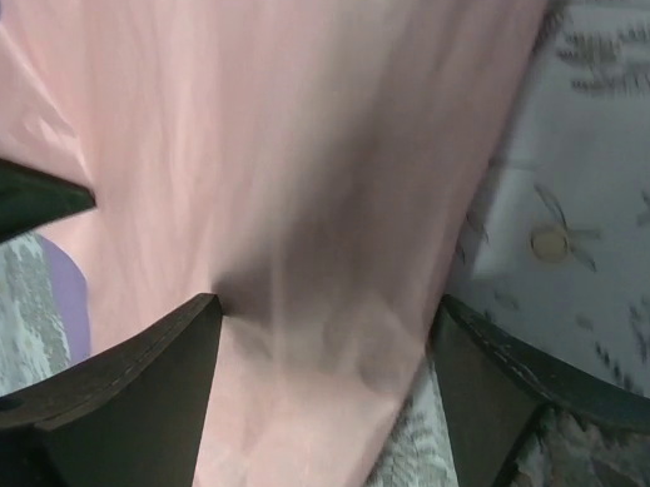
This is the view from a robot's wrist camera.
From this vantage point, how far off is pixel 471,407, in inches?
~4.3 inches.
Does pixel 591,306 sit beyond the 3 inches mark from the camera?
Yes.
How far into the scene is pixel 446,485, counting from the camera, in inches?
~6.4 inches.
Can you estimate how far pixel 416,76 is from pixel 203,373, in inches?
~3.4 inches.
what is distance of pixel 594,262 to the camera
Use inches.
~4.8 inches.
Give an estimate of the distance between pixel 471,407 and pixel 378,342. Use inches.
~2.1 inches.
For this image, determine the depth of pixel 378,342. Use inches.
~6.3 inches.
